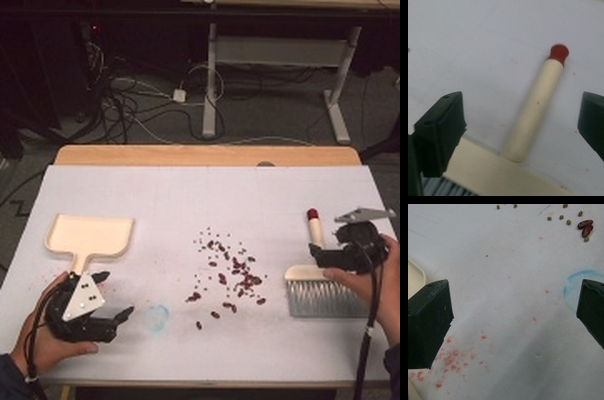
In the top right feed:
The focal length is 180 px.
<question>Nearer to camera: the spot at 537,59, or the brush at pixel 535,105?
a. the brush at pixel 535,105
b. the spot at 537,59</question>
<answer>a</answer>
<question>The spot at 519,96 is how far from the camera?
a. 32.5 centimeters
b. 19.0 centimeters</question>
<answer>b</answer>
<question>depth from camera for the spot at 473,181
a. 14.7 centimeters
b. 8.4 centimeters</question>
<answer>a</answer>
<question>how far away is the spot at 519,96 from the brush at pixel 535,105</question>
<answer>1.9 centimeters</answer>
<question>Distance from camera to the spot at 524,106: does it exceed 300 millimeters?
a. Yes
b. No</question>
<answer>b</answer>
